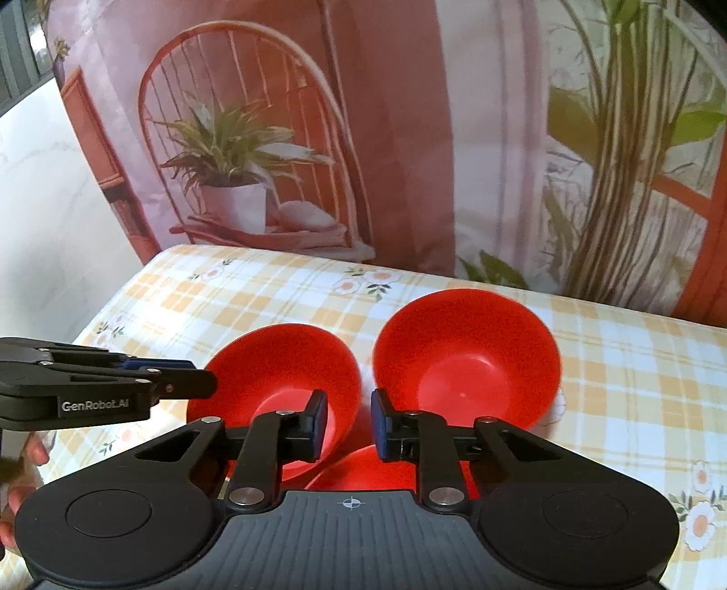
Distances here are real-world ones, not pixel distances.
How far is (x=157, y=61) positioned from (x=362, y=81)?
338mm

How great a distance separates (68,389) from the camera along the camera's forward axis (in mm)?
100

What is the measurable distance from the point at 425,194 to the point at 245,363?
0.266 m

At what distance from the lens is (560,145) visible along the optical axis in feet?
0.788

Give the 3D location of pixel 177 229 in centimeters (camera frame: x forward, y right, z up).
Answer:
(64.6, -36.8, 18.7)

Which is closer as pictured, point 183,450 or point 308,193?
point 183,450

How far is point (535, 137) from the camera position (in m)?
0.249

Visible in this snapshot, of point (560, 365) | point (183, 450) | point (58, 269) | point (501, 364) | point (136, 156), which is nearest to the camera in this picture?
point (183, 450)

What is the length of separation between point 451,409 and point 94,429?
13.55 inches

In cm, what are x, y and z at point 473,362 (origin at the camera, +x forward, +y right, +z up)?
(24.3, 9.4, -3.4)

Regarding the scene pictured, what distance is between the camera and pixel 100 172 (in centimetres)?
61.4

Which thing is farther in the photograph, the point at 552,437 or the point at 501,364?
the point at 501,364

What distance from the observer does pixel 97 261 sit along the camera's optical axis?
85.7 centimetres

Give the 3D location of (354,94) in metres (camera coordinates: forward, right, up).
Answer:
(0.299, 0.005, 0.232)

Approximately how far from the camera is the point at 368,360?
273mm

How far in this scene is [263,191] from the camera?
458 mm

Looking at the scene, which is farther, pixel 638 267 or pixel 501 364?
pixel 638 267

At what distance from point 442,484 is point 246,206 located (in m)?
0.512

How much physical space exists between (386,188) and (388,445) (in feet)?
1.121

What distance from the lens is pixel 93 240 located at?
0.822 metres

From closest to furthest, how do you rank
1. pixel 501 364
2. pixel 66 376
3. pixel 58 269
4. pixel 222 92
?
pixel 66 376
pixel 501 364
pixel 222 92
pixel 58 269

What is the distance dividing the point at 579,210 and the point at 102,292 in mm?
1237

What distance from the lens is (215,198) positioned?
513 mm
